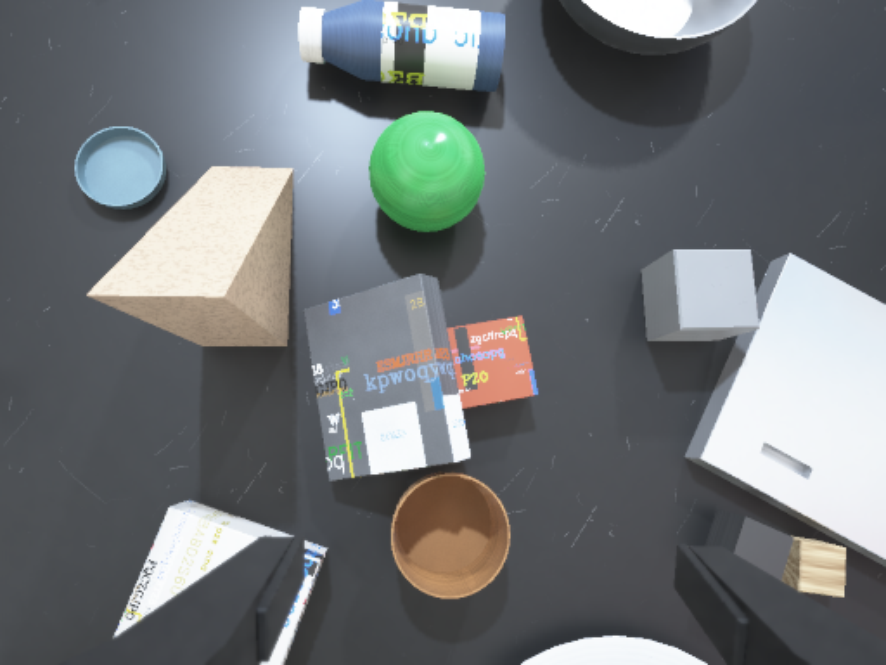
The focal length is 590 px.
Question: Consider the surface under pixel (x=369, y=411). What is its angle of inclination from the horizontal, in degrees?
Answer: 32

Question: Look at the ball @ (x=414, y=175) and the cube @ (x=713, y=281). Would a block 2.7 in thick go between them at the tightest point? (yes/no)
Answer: yes

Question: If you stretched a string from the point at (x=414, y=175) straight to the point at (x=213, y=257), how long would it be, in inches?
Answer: 4.5

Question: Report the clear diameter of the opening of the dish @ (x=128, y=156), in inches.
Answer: 1.9

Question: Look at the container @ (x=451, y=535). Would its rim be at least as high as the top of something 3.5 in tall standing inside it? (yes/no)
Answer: no

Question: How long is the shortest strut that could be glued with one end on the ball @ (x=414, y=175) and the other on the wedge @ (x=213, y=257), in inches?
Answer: 1.9

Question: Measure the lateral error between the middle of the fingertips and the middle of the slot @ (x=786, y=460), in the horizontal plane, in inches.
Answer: 8.3

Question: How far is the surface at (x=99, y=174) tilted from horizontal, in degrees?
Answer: 0

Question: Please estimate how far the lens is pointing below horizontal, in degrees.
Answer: 80

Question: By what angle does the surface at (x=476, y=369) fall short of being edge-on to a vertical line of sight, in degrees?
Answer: 90

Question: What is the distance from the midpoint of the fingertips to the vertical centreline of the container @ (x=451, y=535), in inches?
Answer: 1.1

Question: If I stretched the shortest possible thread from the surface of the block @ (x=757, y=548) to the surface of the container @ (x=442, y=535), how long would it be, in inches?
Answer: 4.9

